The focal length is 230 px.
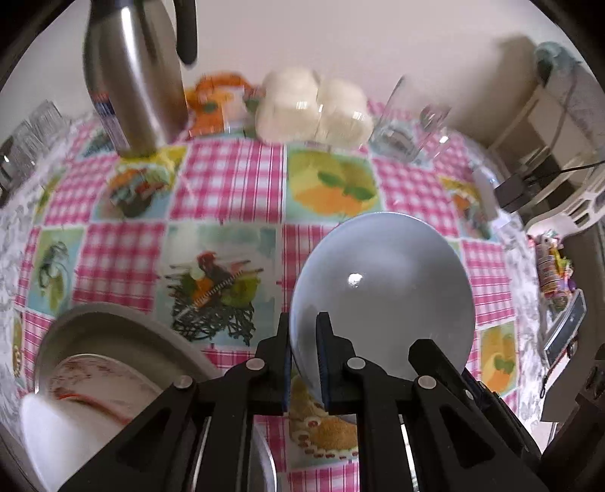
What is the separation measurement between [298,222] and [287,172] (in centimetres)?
6.8

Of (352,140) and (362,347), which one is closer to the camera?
(362,347)

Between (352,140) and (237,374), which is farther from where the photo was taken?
(352,140)

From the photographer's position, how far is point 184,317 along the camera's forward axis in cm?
18.5

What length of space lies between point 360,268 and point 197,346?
150 mm

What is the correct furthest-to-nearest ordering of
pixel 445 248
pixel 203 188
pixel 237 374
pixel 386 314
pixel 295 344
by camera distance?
pixel 203 188 → pixel 386 314 → pixel 445 248 → pixel 295 344 → pixel 237 374

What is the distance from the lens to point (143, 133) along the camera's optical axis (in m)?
0.21

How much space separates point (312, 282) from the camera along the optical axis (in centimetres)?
12.1

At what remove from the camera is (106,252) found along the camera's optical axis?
18.9 centimetres

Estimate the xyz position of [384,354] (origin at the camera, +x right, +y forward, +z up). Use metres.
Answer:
(0.055, 0.138, -0.062)

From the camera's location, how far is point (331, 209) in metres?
0.25

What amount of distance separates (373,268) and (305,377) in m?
0.08

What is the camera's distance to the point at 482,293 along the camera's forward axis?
0.812ft

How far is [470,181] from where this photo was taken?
332 millimetres

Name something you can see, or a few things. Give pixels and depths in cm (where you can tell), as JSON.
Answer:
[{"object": "steel thermos jug", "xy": [132, 76]}, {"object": "round metal basin", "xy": [76, 333]}, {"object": "pale blue plate", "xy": [386, 288], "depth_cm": 14.7}, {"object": "orange packet", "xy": [216, 102], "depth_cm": 23.3}, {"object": "pink-checked tablecloth", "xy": [235, 178], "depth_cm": 24.3}, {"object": "clear drinking glass", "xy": [408, 125]}]

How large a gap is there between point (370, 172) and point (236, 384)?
28.7 centimetres

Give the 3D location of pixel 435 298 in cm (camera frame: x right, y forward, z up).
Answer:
(9.1, 13.8, -2.6)

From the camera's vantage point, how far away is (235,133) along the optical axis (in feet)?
0.89
